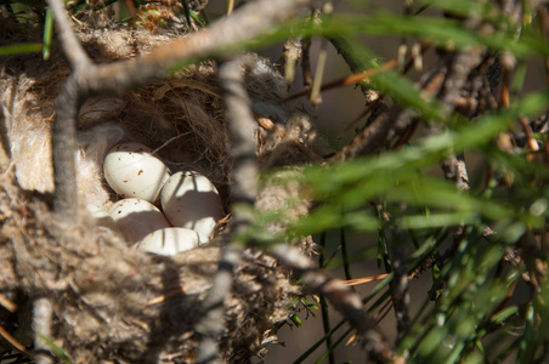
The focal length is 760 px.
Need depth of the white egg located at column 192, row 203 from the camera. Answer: That's 17.6 centimeters.
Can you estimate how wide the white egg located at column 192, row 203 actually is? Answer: It measures about 1.3 centimeters.
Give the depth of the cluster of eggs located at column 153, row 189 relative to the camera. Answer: 18.7 centimeters.
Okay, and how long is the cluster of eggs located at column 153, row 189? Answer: I'd say 2.9 centimeters.
